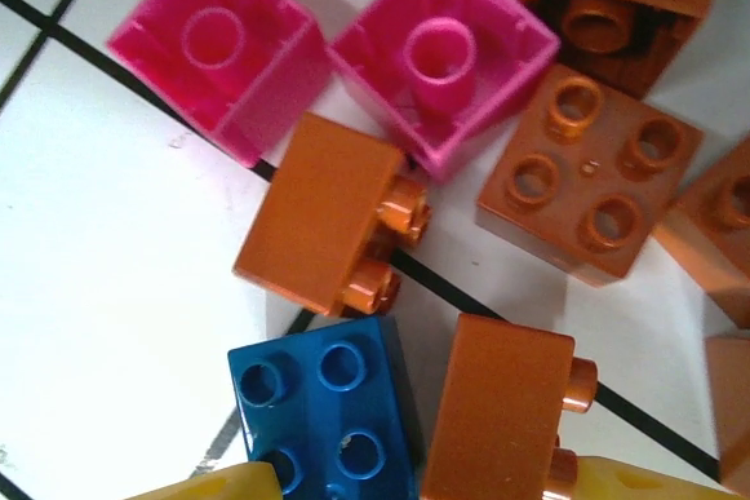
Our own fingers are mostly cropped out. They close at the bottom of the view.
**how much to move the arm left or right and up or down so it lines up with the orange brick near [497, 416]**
Right: 1.3 cm, then up: 1.9 cm

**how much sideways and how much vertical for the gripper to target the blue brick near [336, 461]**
Left: 1.5 cm, then up: 0.2 cm

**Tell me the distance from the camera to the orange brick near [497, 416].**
8.2 cm

